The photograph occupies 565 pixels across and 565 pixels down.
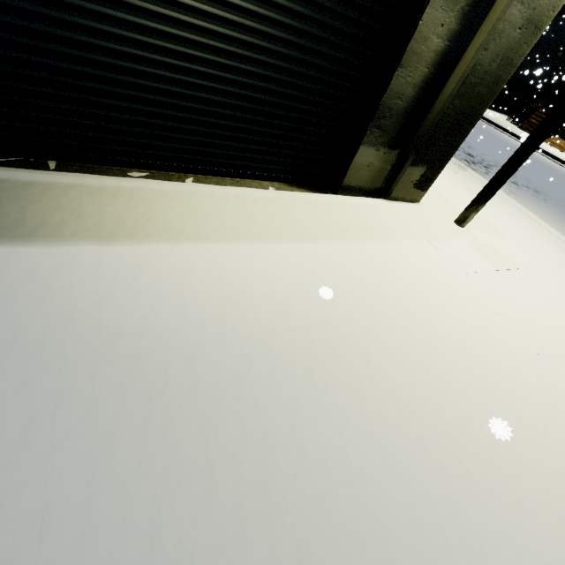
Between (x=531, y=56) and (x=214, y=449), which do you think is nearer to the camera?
(x=214, y=449)

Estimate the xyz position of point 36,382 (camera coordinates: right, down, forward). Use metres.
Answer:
(-1.59, 0.65, 1.83)

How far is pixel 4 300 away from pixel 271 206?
3.03 metres

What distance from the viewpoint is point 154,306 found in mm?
2445

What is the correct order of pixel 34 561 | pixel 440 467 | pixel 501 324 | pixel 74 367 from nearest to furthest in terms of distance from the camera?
pixel 34 561 → pixel 74 367 → pixel 440 467 → pixel 501 324

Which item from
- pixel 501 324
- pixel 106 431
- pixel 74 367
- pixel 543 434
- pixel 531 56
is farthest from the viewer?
pixel 531 56

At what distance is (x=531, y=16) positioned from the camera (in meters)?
3.72

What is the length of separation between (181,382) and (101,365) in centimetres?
57

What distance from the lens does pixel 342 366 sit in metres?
2.61

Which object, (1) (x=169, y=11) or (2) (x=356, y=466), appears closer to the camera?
(2) (x=356, y=466)

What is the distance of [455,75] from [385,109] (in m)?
1.08

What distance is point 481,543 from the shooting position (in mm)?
1965

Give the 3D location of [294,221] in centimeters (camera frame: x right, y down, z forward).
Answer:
(17, -87, 402)

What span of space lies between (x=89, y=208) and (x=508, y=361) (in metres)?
5.02

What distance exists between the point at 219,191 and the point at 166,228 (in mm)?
1123

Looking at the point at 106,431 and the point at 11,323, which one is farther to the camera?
the point at 11,323

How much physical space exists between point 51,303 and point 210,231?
5.41 feet

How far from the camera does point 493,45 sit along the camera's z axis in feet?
12.6

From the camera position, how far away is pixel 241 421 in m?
2.03

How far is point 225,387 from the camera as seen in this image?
7.11 ft

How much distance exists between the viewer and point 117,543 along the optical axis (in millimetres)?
1472

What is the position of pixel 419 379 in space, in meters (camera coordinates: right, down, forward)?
(1.35, 0.95, 2.77)

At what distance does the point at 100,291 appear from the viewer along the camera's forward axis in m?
2.40
